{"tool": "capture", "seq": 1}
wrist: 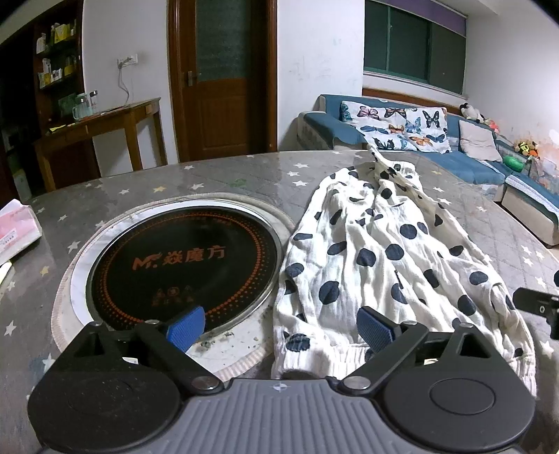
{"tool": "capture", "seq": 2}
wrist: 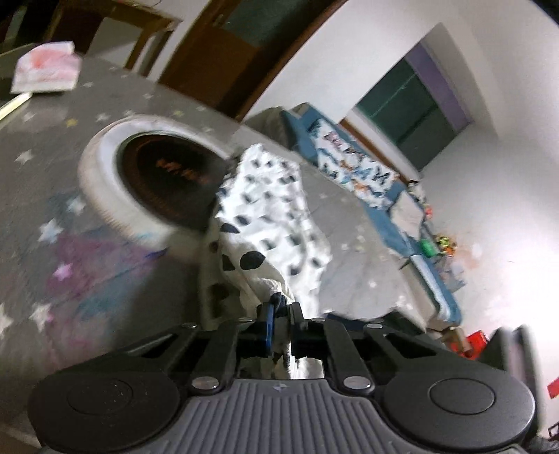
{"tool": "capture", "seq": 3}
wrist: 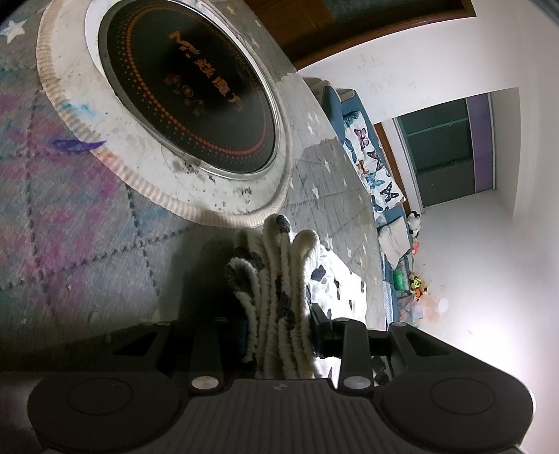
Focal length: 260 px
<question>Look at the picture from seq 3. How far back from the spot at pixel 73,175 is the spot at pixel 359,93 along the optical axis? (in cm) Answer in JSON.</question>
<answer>{"value_cm": 180.9}</answer>
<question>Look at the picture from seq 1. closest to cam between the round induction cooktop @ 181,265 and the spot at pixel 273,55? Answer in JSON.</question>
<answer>{"value": "round induction cooktop @ 181,265"}</answer>
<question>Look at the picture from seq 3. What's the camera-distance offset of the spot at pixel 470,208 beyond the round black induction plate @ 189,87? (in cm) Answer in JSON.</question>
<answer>{"value_cm": 292.4}</answer>
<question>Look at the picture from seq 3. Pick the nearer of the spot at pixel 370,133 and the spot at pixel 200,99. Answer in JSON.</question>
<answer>{"value": "spot at pixel 200,99"}</answer>
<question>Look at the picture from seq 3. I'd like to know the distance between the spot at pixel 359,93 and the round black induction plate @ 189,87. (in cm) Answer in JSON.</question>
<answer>{"value_cm": 221.8}</answer>
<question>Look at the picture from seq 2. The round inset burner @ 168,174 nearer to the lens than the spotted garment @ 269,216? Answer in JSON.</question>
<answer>{"value": true}</answer>
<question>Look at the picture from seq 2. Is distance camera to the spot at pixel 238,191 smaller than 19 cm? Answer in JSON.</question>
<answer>{"value": false}</answer>
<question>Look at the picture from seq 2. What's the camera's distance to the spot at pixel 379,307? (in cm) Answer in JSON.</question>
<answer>{"value_cm": 47.7}</answer>
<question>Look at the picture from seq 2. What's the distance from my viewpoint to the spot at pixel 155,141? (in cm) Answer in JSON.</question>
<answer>{"value_cm": 36.2}</answer>
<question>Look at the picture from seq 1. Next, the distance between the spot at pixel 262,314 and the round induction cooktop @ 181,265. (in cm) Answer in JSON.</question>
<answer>{"value_cm": 11.2}</answer>
